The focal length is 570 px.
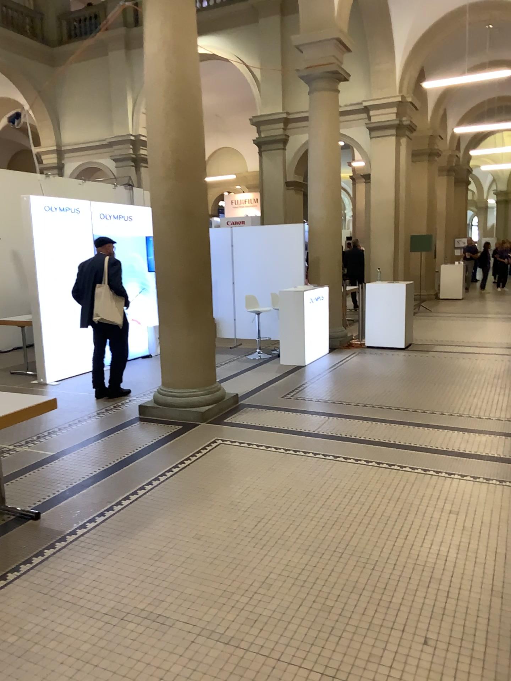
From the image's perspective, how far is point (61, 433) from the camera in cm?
485

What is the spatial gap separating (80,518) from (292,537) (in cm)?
126

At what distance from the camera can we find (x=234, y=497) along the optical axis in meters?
3.55

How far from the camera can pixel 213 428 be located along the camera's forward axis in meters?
4.82

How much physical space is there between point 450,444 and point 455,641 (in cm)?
220

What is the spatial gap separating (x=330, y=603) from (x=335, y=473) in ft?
4.78

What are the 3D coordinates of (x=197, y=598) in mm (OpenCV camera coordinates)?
(-266, 1162, 2525)

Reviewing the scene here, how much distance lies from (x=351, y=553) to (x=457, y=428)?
80.4 inches

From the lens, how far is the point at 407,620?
2.34 meters

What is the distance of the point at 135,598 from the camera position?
2.54 metres

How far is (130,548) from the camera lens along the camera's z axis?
9.75 ft

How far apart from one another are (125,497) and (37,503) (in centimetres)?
54

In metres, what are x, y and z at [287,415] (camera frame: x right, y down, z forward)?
(0.27, 0.68, 4.99)

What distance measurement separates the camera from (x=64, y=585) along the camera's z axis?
8.74 ft

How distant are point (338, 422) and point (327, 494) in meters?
1.27

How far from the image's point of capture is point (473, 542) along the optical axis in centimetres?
293

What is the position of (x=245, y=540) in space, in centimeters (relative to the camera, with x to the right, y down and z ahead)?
(-6, 108, 302)

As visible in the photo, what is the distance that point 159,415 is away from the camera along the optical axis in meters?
4.97
